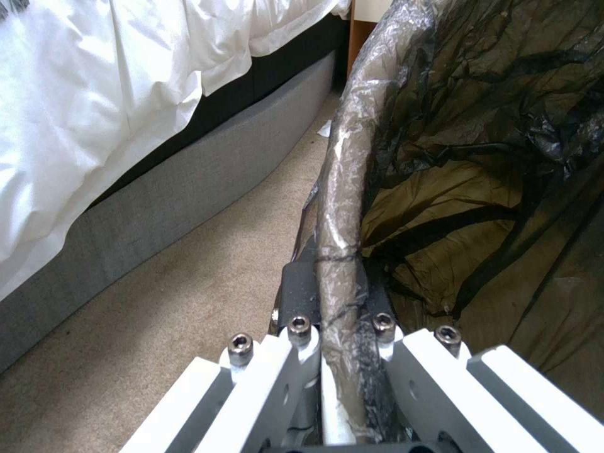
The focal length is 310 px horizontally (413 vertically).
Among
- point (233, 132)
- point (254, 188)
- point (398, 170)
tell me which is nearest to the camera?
point (398, 170)

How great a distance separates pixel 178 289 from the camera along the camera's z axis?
0.67 m

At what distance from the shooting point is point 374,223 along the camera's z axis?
211 millimetres

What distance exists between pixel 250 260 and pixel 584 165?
2.095 ft

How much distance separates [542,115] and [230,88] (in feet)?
2.31

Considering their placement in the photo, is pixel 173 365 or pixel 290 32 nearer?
pixel 173 365

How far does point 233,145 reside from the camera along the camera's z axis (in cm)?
82.9

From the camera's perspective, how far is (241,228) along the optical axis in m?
0.82

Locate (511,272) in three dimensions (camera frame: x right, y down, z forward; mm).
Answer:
(154, 23, 223)

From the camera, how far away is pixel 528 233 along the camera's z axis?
213 mm

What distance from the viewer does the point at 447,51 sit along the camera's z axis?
14.3cm

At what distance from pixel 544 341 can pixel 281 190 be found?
773 millimetres

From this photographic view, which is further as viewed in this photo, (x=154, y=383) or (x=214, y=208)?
(x=214, y=208)

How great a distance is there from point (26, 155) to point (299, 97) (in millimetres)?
810

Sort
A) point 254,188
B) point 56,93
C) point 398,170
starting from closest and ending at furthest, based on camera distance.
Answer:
point 398,170
point 56,93
point 254,188

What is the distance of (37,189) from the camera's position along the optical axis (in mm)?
370

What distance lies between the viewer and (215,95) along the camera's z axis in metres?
0.74

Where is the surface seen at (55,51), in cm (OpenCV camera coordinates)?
(-29.2, -15.9, 36.3)

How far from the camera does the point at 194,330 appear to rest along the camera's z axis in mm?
598

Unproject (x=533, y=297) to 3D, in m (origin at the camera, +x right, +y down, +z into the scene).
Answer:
(0.165, 0.036, 0.216)

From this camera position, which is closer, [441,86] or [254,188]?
[441,86]

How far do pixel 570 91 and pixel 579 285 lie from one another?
97 millimetres

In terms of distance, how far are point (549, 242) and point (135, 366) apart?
1.989 feet
